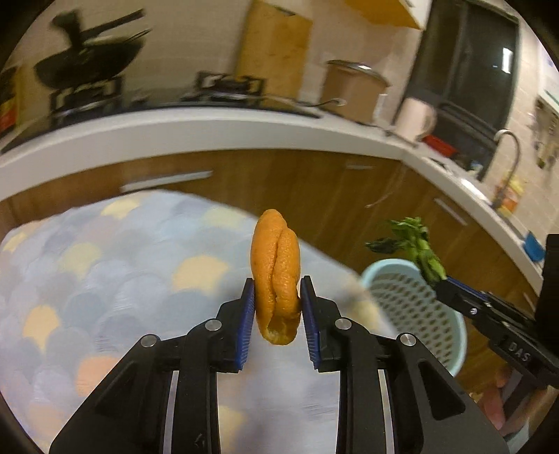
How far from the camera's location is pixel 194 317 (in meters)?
0.169

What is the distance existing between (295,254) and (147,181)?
26.9 cm

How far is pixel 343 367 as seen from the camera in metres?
0.061

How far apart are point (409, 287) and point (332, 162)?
0.347 metres

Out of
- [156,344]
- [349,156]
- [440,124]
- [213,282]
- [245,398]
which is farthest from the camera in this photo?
[440,124]

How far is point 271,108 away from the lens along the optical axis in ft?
1.296

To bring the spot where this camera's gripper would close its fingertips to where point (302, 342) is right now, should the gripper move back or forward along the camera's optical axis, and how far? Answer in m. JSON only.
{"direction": "forward", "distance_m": 0.048}

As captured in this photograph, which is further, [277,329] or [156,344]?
[277,329]

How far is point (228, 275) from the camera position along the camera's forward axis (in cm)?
21.3

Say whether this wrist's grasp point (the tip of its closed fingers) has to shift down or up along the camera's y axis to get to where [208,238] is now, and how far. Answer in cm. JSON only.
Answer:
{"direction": "up", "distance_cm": 2.6}

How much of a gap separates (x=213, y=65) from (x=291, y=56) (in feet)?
1.111

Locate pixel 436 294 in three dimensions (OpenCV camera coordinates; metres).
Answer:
(0.126, 0.051, 0.133)

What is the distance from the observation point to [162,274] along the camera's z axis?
189 mm

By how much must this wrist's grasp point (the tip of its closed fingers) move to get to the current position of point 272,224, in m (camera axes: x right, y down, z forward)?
(-0.004, -0.039, 0.004)

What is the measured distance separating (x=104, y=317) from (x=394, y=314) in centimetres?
55.5

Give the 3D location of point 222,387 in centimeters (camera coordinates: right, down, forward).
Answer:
(-4.4, 12.2, 13.1)

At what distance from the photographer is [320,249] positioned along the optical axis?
0.794 metres

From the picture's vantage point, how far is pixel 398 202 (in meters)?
0.718

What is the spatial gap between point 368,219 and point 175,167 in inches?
30.34

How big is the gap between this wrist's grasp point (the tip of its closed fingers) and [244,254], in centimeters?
11.6

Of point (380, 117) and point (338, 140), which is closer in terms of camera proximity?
point (338, 140)

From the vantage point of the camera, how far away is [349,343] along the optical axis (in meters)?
0.064

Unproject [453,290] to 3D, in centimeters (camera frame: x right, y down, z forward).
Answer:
(13.4, 4.6, 12.1)

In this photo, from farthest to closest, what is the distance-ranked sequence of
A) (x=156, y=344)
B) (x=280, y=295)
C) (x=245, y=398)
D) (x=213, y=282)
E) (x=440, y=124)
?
(x=440, y=124) → (x=213, y=282) → (x=245, y=398) → (x=280, y=295) → (x=156, y=344)

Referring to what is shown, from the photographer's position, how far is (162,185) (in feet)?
0.963

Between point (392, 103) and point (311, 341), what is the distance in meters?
1.420

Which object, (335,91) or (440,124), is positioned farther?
(440,124)
